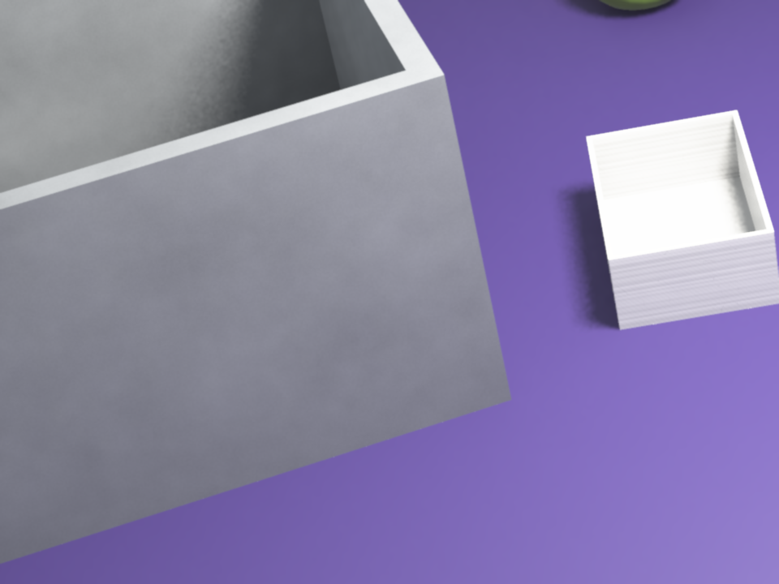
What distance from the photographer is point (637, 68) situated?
3.777 feet

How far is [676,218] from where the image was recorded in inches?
40.06

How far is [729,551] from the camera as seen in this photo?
0.824 metres

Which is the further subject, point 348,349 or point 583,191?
point 583,191

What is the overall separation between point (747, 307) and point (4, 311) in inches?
13.41

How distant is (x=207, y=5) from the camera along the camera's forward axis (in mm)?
1064

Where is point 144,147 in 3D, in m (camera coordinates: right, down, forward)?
(-0.131, -0.077, 1.097)

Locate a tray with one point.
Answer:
(682, 206)

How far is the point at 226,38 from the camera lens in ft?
3.532

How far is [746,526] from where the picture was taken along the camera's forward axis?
2.735ft

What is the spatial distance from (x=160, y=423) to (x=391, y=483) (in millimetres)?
104

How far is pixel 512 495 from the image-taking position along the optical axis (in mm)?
877

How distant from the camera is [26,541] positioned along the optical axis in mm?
905

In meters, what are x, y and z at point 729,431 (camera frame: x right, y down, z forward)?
(0.146, 0.060, 0.884)

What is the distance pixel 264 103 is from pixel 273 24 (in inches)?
1.80

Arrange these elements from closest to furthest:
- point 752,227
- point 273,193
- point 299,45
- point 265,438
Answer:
point 273,193, point 265,438, point 752,227, point 299,45

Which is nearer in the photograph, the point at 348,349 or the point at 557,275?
the point at 348,349

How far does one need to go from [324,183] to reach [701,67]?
1.182ft
